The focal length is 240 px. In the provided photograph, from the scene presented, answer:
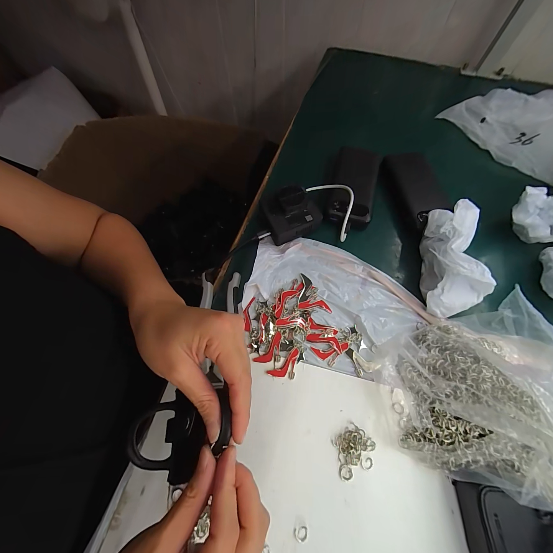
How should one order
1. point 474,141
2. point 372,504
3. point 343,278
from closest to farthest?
1. point 372,504
2. point 343,278
3. point 474,141

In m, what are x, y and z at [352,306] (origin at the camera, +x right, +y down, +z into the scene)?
(0.103, 0.040, 0.321)

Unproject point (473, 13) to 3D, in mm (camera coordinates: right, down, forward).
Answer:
(429, -572, 515)

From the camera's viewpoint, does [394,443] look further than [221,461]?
Yes

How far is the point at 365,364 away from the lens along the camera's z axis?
295 millimetres

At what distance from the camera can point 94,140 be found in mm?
881

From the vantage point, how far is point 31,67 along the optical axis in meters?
1.031

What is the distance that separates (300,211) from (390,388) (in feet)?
0.852

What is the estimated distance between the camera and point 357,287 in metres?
0.332

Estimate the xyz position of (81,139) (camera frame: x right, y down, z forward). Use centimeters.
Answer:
(-72.2, -50.9, 87.7)

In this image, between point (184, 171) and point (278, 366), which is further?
point (184, 171)

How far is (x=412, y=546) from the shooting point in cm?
22.6

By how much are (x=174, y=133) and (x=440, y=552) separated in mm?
1126

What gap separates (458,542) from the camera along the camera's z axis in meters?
0.228

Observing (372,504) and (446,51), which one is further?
(446,51)

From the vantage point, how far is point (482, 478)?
221 mm

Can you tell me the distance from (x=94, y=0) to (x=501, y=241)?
0.940m

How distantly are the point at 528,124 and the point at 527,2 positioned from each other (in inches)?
9.33

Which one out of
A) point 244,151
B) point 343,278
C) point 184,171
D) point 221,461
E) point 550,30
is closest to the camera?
point 221,461

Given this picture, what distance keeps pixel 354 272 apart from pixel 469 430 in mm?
212

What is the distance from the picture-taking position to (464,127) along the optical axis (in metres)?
0.449

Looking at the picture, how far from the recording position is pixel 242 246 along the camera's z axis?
0.361m

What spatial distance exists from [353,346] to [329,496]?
0.508 feet
